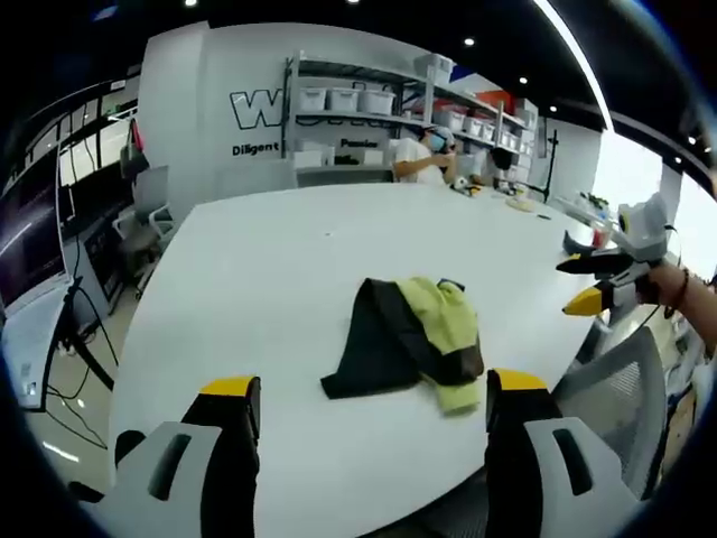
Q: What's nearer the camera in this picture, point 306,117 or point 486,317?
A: point 486,317
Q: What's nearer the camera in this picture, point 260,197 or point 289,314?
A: point 289,314
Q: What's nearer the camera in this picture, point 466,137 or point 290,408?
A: point 290,408
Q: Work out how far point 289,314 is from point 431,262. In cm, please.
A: ~33.0 cm
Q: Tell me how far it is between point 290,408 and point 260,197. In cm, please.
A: ~94.0 cm
